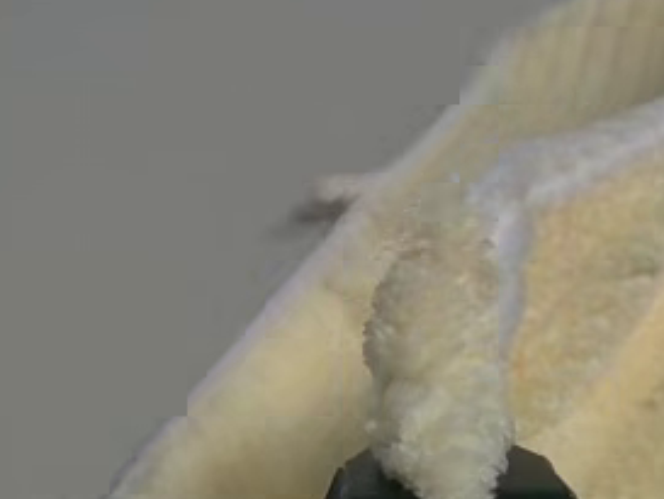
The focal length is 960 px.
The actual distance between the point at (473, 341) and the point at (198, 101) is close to 29.8 centimetres.
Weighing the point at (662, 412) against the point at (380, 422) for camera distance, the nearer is the point at (380, 422).
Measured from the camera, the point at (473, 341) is 8.3 centimetres away.
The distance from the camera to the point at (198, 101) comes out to 36.8 centimetres.
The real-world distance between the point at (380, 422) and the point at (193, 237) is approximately 21.7 centimetres.
